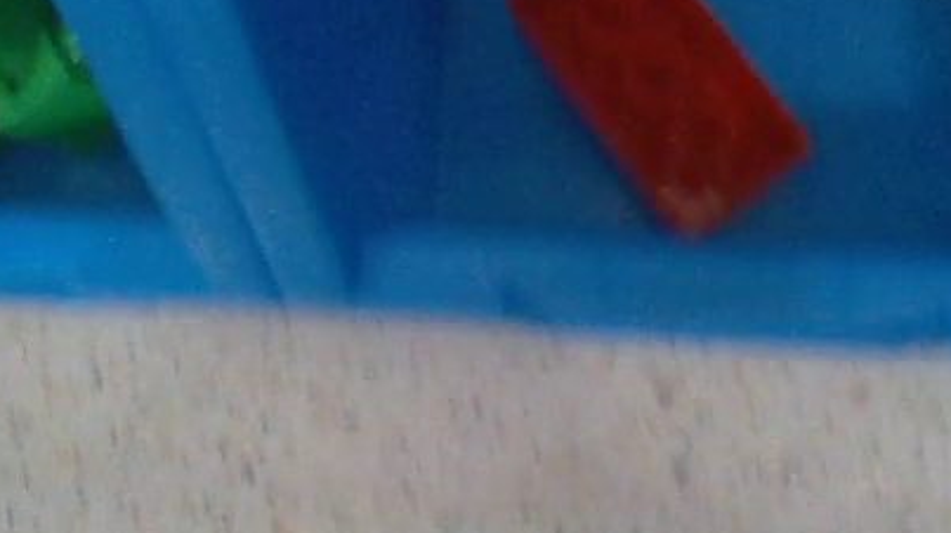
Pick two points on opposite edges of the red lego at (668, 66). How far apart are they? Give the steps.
Real span ≈ 3.3 cm
Opposite edges: (592, 126), (721, 26)
Apparent span = √((721 − 592)² + (126 − 26)²) = 163 px
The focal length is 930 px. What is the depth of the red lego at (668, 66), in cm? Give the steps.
Distance = focal length × real span ÷ apparent span = 930 × 3.3 ÷ 163 = 18.8 cm
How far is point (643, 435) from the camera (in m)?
0.21
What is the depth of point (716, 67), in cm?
18.6
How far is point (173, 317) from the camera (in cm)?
22.3
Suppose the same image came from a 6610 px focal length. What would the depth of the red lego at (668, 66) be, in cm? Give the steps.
Distance = focal length × real span ÷ apparent span = 6610 × 3.3 ÷ 163 = 133.8 cm
